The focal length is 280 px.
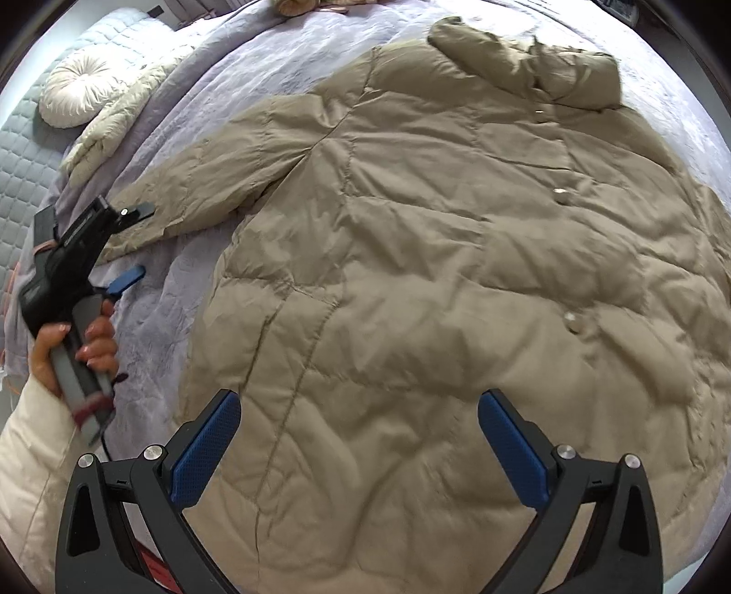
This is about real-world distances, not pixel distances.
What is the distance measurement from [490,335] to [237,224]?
0.232 m

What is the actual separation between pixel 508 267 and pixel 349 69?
0.248 m

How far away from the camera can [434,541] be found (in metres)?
0.111

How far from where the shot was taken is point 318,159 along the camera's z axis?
0.685 ft

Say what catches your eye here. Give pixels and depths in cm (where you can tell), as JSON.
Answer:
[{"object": "cream garment", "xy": [123, 123]}, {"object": "sleeve cuff", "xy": [137, 238], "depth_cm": 27.5}, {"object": "tan puffer jacket", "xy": [435, 256], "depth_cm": 16.6}]

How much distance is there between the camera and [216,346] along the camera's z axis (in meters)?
0.181

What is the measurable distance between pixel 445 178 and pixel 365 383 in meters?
0.153

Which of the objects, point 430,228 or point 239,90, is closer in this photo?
point 430,228

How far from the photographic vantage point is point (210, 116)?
0.339m

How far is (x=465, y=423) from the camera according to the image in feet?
0.434

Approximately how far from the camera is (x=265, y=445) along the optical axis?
0.156m

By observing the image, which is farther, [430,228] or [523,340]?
[430,228]

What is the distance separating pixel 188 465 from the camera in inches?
2.41

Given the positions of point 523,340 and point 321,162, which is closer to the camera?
point 523,340

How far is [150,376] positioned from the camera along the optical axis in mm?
228

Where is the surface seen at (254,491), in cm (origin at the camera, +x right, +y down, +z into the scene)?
(-7.3, 12.8, 14.5)

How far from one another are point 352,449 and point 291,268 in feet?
0.409

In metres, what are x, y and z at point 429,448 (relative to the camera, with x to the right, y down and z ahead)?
(0.035, 0.080, 0.133)
